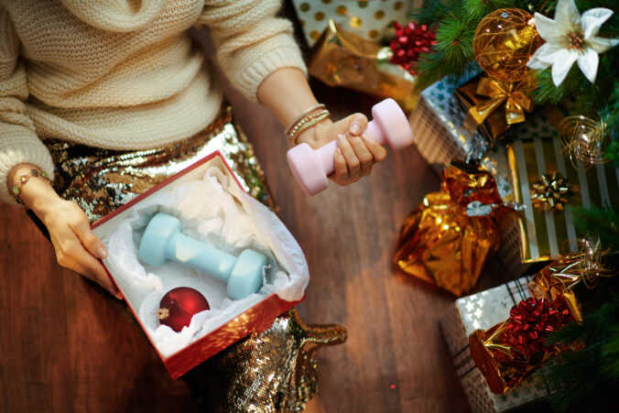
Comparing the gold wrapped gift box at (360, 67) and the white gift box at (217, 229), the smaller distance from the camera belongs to the white gift box.
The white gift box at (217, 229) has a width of 9 in.
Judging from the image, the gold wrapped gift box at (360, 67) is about 9 in long.
